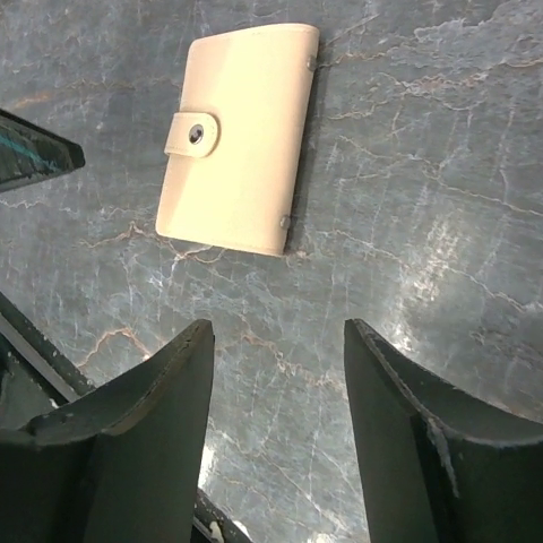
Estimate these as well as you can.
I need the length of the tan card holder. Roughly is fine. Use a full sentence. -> In the real world, the longest dimension of the tan card holder is about 10 cm.
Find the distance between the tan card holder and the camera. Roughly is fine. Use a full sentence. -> The distance from the camera to the tan card holder is 23 cm.
